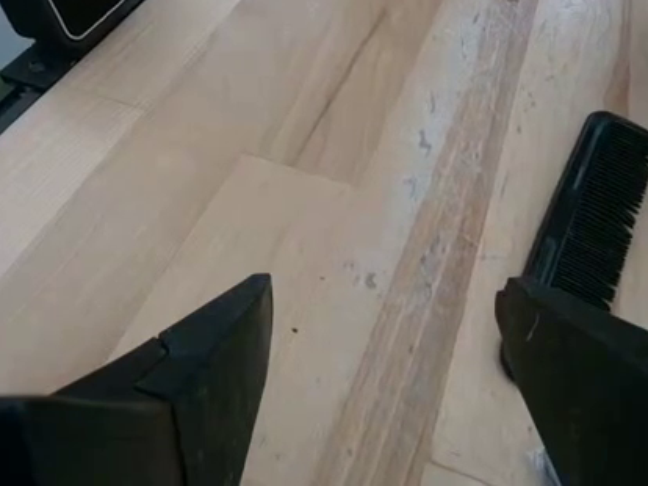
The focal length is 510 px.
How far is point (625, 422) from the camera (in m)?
0.067
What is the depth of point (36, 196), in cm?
18.1
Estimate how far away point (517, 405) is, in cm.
14.5
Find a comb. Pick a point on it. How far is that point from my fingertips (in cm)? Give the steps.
Where the fingertips would meet: at (382, 297), depth ≈ 10.9 cm
Comb: at (600, 212), depth ≈ 18.2 cm
Forward = object depth - fingertip depth = 18.2 - 10.9 = 7.3 cm
Right of the fingertips ≈ 8.5 cm
Down from the fingertips ≈ -1.8 cm
Distance = sqrt(forward^2 + right^2 + down^2) = sqrt(7.3^2 + 8.5^2 + (-1.8)^2) = 11.3 cm
